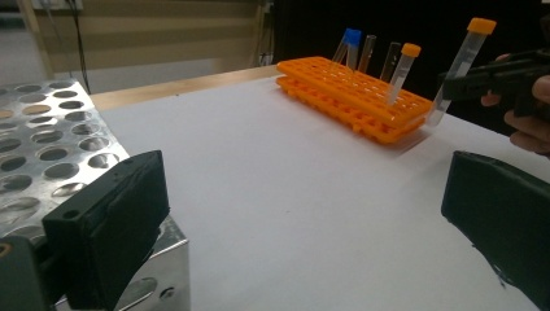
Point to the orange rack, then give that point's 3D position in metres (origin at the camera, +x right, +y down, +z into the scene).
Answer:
[349, 97], at (0.109, -0.084, 0.410)

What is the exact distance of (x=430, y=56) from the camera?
40.06 inches

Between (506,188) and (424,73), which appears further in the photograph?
(424,73)

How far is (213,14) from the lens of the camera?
1.626 m

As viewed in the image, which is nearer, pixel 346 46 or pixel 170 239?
pixel 170 239

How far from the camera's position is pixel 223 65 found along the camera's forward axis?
1847 mm

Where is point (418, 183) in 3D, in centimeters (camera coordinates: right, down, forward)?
(17.2, 3.3, 33.7)

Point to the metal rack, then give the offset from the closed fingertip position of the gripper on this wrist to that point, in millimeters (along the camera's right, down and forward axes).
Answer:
(52, 141), offset (-165, -11, 84)

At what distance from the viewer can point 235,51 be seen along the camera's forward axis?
1851 millimetres

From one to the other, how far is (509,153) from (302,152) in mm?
332

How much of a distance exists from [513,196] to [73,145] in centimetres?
23.7

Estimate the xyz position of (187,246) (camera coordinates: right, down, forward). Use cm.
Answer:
(-4.6, 4.8, 14.8)

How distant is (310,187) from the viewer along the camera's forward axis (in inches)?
12.01

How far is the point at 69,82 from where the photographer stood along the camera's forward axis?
0.272m

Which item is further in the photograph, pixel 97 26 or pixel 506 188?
pixel 97 26

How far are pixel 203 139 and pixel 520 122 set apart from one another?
35.9 centimetres

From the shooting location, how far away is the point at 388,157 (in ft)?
1.242

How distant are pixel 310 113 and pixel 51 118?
1.101ft

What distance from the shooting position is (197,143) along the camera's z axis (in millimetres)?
346
